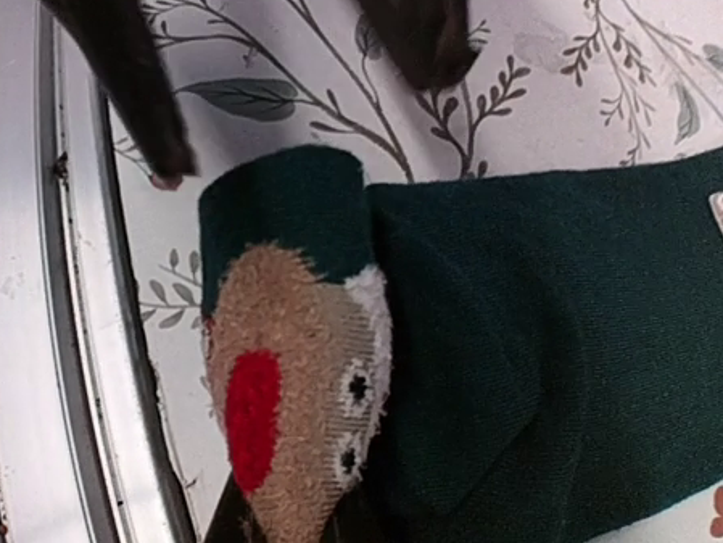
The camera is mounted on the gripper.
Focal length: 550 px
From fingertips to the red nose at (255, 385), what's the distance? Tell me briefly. 0.029 meters away.
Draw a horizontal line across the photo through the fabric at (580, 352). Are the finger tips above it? No.
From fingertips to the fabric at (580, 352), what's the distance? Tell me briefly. 0.064 meters away.
